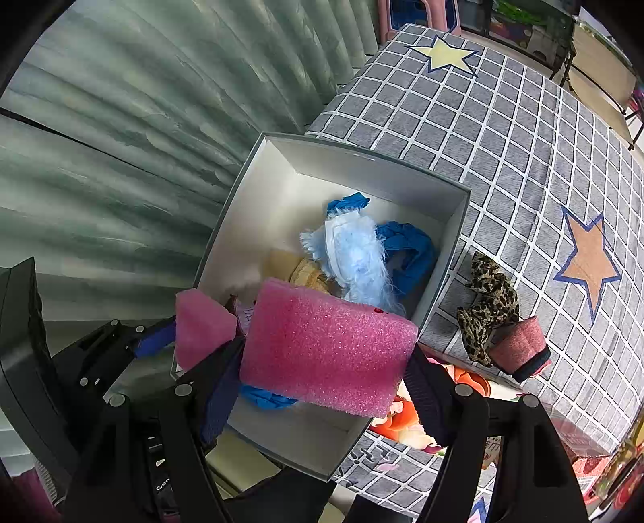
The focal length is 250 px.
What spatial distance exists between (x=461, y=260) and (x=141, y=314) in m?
0.785

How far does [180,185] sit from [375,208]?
1.761ft

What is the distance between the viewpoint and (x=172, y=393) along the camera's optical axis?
0.209 feet

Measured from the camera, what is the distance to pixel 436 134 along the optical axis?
258 mm

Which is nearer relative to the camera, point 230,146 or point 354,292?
point 354,292

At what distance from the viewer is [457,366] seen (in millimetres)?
186

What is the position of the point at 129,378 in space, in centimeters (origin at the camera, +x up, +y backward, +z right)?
(-37.5, -63.0, -70.4)

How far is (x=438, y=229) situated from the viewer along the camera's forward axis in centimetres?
25.0

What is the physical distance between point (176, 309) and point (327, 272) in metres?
0.135

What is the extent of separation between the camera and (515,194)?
0.225 m

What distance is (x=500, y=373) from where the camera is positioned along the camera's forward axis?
0.214 m

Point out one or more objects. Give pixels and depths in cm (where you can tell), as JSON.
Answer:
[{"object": "dark pink roll", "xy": [519, 348], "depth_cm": 17.9}, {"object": "leopard-print cloth", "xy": [487, 302], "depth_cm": 18.9}, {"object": "box", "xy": [443, 258]}]

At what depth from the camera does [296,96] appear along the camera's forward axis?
0.714m

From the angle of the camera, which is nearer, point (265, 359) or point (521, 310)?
point (265, 359)

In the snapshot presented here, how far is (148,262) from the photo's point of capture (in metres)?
0.546

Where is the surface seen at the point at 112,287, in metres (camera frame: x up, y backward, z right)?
(-0.034, -0.458, -0.538)

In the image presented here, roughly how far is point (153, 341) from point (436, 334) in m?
0.264

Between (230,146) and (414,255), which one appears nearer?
(414,255)
